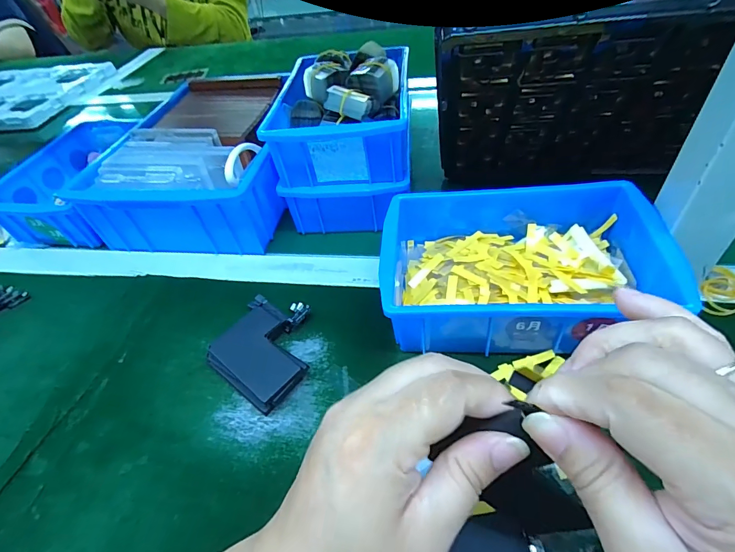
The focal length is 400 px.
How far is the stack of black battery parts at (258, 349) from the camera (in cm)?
32.5
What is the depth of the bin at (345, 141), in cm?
42.2
